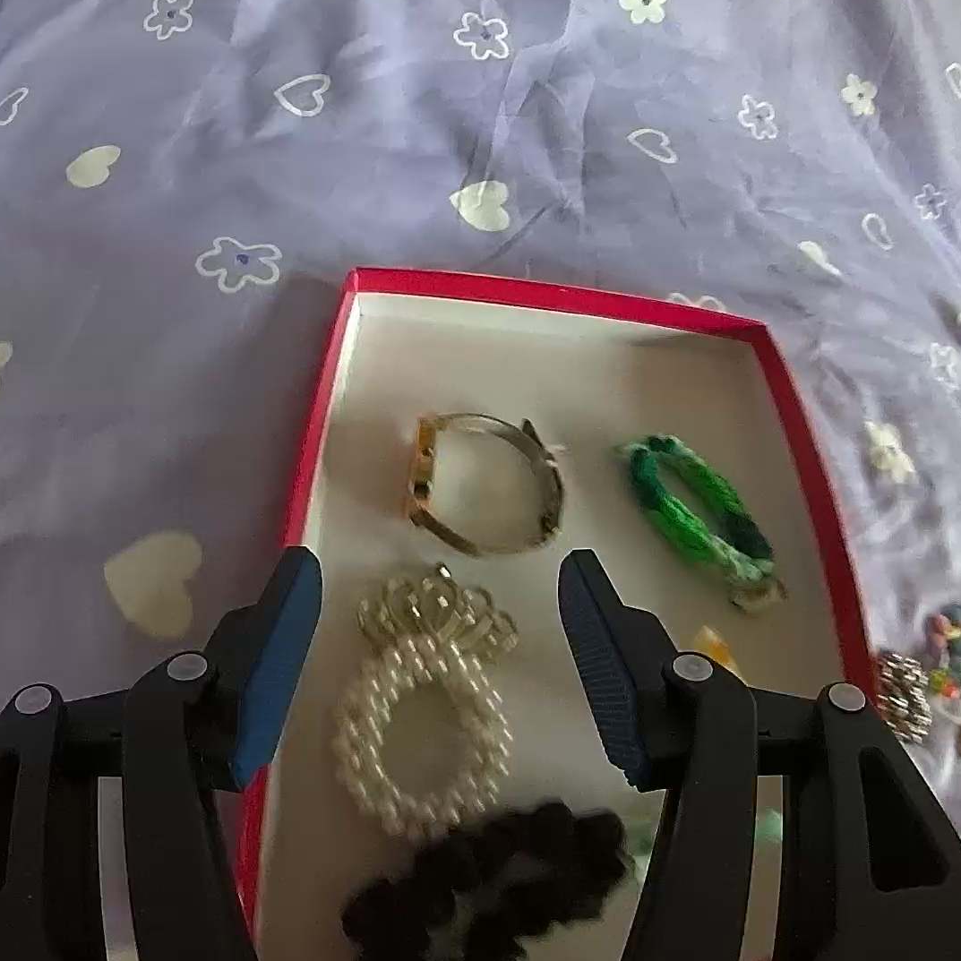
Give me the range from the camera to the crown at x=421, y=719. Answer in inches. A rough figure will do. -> 6in
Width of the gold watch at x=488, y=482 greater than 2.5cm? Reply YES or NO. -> YES
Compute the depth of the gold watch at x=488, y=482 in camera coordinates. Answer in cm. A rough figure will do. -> 21cm
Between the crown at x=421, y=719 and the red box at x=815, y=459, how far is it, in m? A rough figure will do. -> 0.19m
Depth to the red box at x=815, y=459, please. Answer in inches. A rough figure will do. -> 8in
